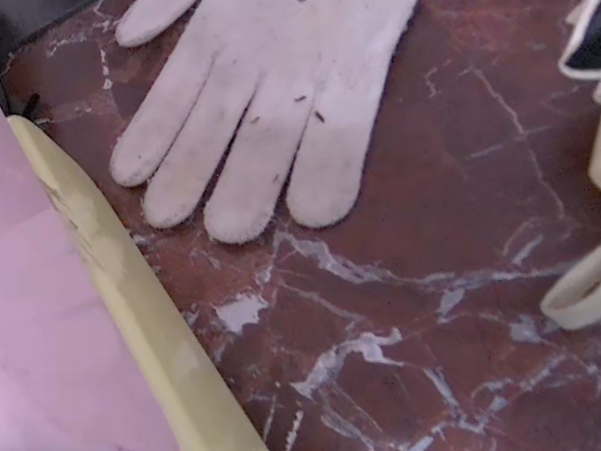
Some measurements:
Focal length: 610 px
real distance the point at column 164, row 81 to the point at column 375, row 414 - 17.7 cm
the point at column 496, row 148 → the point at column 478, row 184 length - 1.5 cm
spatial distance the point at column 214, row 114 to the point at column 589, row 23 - 14.0 cm
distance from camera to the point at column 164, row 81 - 31.6 cm
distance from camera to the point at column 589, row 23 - 22.4 cm
